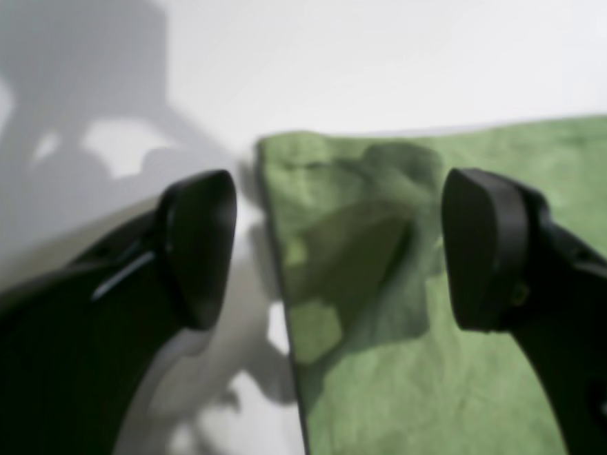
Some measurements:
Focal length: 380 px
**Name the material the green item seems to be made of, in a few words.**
Soft woven fabric

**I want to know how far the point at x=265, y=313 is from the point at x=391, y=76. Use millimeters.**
Just about 95 millimeters.

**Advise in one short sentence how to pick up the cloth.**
Pinch the corner gently between both fingers, then lift it slowly.

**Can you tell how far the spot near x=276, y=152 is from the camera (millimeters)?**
About 125 millimeters from the camera.

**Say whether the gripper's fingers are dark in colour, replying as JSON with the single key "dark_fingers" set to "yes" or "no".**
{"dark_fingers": "yes"}

